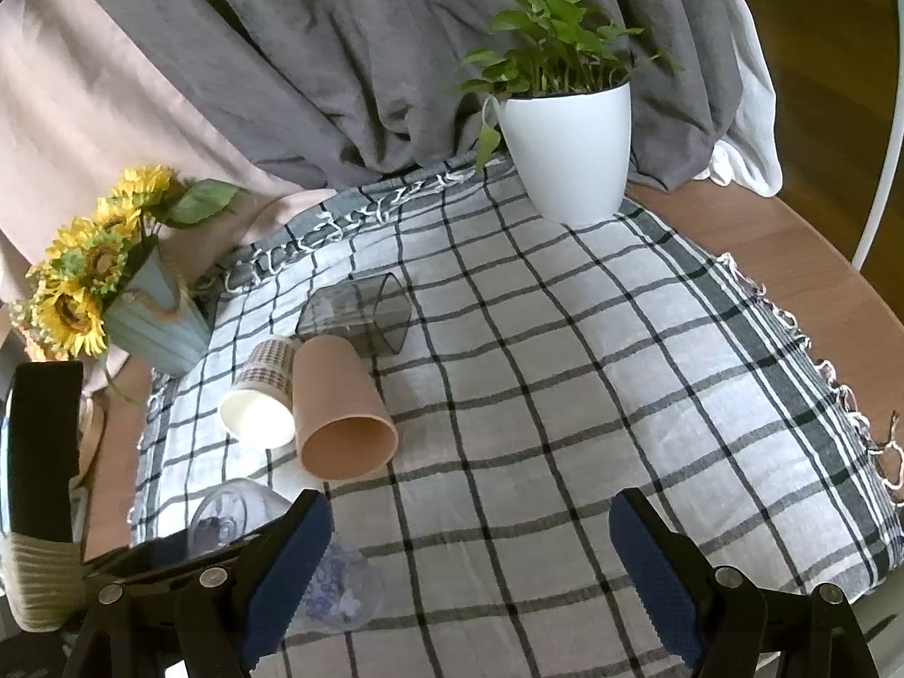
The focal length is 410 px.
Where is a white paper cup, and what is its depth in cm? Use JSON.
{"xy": [257, 405], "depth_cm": 30.7}
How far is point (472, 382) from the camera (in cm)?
32.6
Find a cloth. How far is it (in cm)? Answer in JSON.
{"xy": [564, 367], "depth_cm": 31.0}
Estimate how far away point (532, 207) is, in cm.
44.3
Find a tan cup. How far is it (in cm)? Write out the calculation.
Position in the image: (345, 447)
Edge pixels: (296, 426), (376, 389)
Apparent span = sqrt((376 - 296)**2 + (426 - 389)**2) = 88 px
Actual span ~ 6.3 cm
Distance from the camera = focal length * actual span / apparent span = 410 * 6.3 / 88 = 29.4 cm
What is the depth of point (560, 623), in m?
0.21
